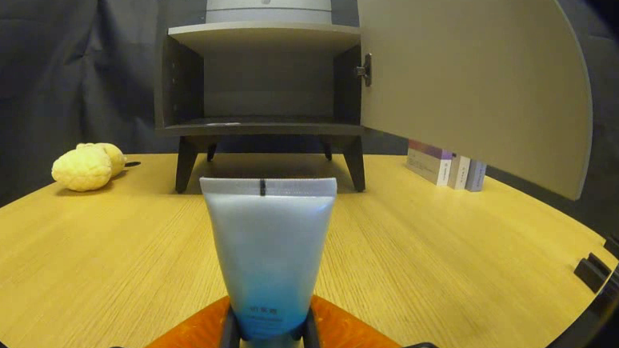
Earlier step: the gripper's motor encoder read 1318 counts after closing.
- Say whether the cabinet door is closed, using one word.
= No
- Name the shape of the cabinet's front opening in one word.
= Rectangular
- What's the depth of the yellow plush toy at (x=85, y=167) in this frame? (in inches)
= 15.4
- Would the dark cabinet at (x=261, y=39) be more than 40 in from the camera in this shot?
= no
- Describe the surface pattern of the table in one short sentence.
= The table has a light wood-grain pattern.
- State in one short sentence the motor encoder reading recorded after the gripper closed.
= The motor encoder read 1318 counts.
